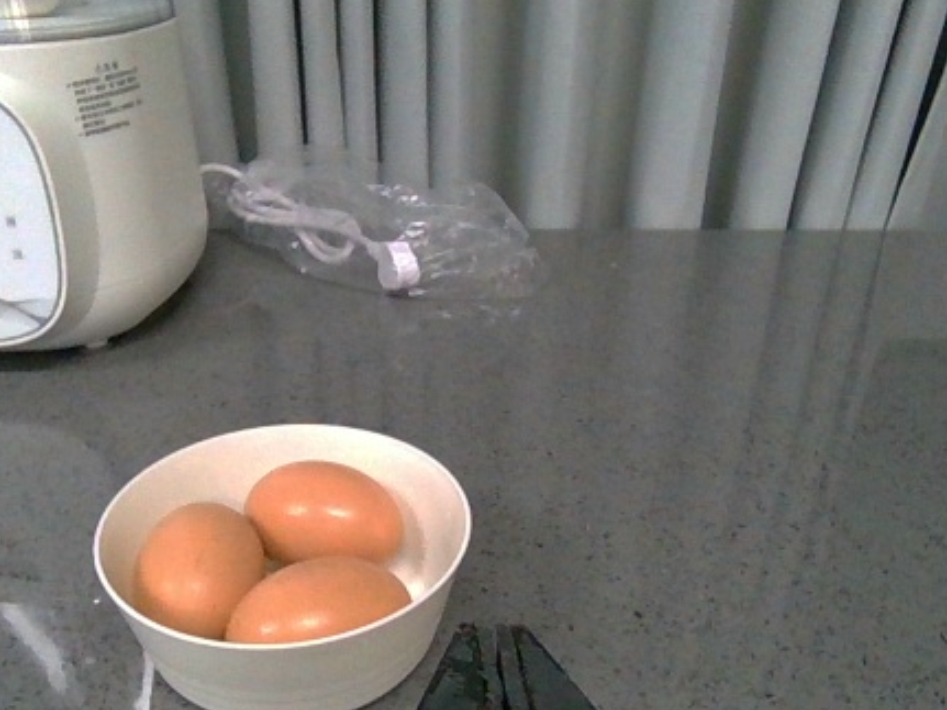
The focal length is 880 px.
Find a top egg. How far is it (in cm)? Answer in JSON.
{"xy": [313, 508], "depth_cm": 29.3}
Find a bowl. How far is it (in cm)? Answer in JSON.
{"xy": [306, 682], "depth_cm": 24.0}
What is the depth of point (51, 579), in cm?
32.4
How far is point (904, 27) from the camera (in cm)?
62.3
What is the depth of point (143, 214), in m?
0.464
